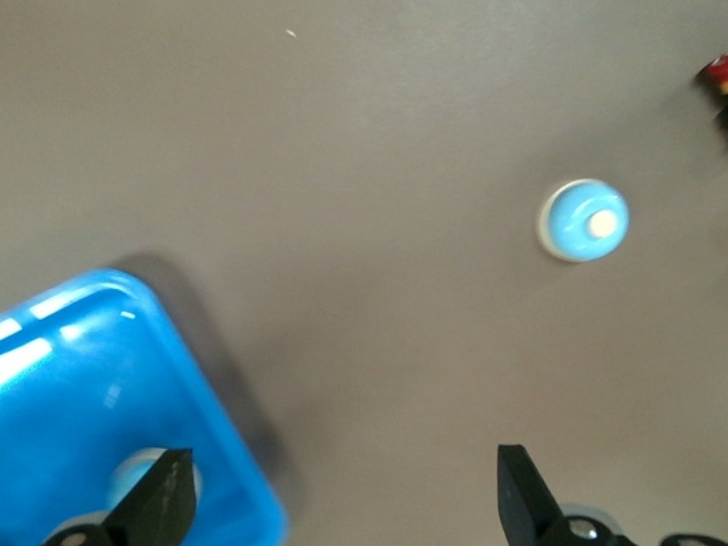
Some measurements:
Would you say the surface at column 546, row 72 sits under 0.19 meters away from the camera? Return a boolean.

False

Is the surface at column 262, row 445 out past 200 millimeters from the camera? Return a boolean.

True

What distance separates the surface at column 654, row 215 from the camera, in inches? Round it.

It's about 16 inches away.

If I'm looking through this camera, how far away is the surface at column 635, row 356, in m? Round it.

Somewhere near 0.43 meters.

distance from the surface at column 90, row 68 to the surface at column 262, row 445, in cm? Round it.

The distance is about 32 centimeters.

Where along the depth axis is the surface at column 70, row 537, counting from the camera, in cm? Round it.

Depth: 11 centimeters.

